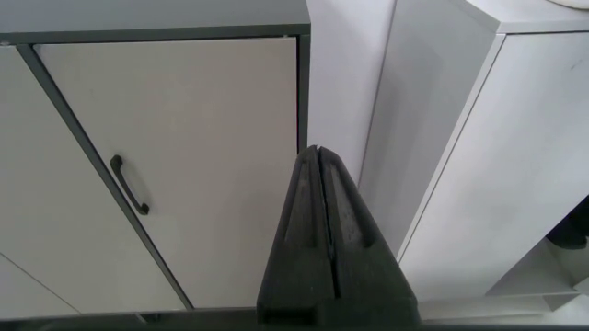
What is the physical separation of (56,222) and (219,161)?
0.282m

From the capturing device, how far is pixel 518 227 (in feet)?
1.599

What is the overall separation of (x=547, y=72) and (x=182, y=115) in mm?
347

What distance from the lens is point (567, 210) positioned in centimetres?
46.1

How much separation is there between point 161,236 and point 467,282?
619 mm

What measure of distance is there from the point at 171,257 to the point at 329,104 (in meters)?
0.412

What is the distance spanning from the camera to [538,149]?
0.354 metres

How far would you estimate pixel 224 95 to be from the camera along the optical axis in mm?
287

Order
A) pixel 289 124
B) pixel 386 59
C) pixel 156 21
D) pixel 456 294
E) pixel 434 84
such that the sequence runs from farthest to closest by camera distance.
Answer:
pixel 456 294 → pixel 386 59 → pixel 434 84 → pixel 289 124 → pixel 156 21

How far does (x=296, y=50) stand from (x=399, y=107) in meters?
0.289

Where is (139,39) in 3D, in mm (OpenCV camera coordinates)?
(-127, -109, 252)

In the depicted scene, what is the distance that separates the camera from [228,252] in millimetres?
497

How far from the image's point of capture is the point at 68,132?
12.58 inches

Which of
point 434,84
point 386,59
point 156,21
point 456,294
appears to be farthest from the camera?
point 456,294

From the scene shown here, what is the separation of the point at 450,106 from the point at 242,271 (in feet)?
1.388

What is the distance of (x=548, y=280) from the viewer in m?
0.732

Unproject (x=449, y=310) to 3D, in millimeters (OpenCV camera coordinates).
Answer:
(420, 371, 807)

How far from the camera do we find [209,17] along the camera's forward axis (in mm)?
254

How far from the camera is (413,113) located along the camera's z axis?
1.455 ft

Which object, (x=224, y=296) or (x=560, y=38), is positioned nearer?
(x=560, y=38)

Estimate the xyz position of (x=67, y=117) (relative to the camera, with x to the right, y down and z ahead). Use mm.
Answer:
(-225, -54, 305)

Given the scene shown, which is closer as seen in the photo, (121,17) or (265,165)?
(121,17)

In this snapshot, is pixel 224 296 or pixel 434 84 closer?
pixel 434 84
